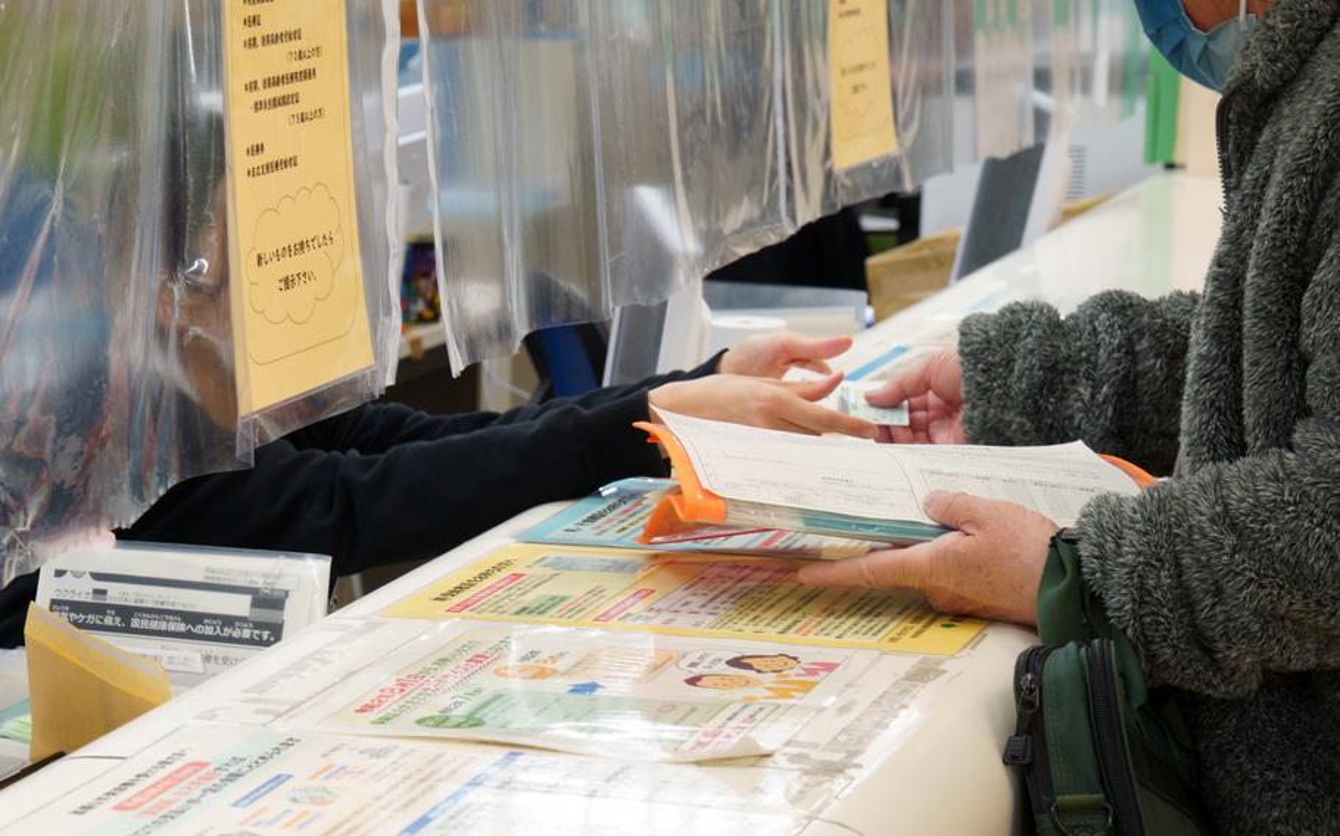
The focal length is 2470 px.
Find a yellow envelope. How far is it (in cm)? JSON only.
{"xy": [83, 685], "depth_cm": 141.4}
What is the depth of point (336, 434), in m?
2.174
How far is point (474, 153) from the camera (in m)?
1.720
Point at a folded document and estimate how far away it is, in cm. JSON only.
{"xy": [860, 482], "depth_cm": 159.5}
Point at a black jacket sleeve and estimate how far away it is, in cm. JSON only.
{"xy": [410, 477], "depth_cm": 187.8}
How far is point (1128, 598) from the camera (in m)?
1.469
